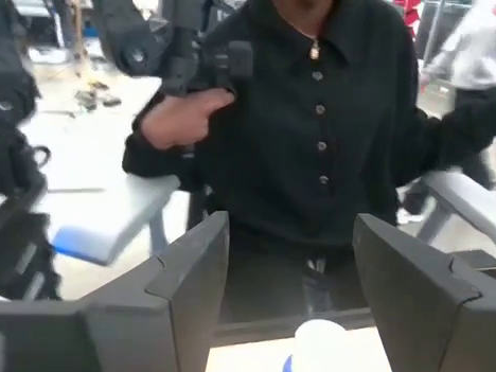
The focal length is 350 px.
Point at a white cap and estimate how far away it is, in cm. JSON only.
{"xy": [321, 364], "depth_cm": 14.5}
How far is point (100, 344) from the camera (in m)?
0.038
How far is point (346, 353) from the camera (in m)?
0.150
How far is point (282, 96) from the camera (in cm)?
53.9
